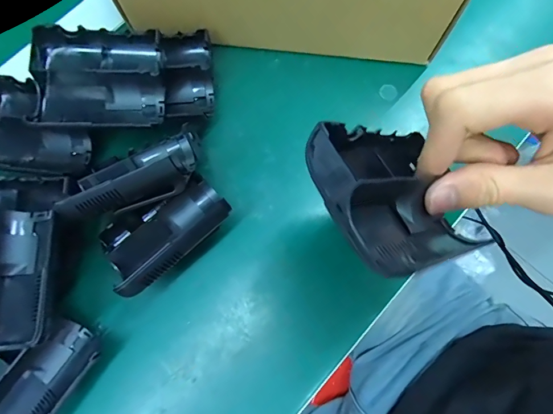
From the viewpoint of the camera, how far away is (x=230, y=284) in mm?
250

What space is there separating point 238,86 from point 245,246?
0.126 m

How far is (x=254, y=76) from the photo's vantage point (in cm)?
28.7

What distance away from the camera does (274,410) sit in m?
0.227

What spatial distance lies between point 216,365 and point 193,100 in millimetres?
185

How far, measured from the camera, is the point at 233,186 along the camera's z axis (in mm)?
265

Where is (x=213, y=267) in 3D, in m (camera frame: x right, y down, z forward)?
(-0.044, 0.042, 0.252)

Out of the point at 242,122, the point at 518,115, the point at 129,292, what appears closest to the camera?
the point at 518,115

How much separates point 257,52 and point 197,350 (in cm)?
22.6

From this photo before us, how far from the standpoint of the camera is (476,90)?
5.67 inches

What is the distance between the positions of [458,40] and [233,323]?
0.917 feet

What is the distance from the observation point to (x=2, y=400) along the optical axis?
0.729ft

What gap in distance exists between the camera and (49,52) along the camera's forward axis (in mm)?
240

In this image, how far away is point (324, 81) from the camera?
283 millimetres

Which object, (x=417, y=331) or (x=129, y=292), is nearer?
(x=129, y=292)

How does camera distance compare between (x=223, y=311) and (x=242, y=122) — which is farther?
(x=242, y=122)

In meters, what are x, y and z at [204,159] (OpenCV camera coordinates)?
(-0.054, -0.035, 0.271)

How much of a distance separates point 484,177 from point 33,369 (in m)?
0.274

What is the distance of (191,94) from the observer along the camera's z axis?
0.267m

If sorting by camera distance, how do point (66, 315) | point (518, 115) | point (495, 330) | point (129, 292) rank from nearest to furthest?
point (518, 115)
point (129, 292)
point (66, 315)
point (495, 330)

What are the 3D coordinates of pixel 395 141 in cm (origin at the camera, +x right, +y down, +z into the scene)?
(6.0, -3.3, 18.2)

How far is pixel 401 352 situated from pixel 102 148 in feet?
1.212

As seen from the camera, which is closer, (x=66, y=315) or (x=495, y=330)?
(x=66, y=315)
